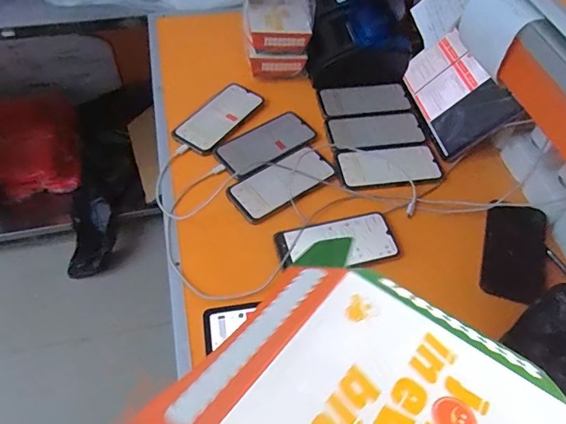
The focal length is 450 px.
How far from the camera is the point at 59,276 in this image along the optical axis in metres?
1.560

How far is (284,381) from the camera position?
0.179 metres

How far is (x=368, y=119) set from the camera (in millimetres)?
797

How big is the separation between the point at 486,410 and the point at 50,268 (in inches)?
64.46

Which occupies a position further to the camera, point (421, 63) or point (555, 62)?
point (421, 63)

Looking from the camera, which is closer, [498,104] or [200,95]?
[498,104]

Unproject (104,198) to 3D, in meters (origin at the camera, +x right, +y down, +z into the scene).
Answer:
(-0.609, -0.046, 1.548)

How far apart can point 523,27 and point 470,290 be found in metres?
0.326

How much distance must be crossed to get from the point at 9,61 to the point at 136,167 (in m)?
0.626

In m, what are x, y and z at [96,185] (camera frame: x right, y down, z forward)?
(-0.641, -0.091, 1.558)

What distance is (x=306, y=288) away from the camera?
8.67 inches

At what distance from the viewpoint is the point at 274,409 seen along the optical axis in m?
0.170

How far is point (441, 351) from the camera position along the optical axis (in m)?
0.196

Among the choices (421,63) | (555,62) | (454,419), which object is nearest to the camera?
(454,419)

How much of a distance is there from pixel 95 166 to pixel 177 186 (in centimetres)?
99.3

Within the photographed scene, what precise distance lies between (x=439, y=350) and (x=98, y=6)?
1.061m

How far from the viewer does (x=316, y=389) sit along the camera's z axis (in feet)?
0.584

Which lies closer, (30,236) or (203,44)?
(203,44)

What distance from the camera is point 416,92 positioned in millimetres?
834

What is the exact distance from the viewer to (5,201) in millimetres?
1466

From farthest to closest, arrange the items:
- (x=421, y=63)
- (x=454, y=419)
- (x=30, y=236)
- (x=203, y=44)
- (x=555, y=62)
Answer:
(x=30, y=236) → (x=203, y=44) → (x=421, y=63) → (x=555, y=62) → (x=454, y=419)

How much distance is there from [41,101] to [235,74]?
109.1 cm

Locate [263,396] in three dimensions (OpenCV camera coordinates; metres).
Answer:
(-0.008, 0.071, 0.174)
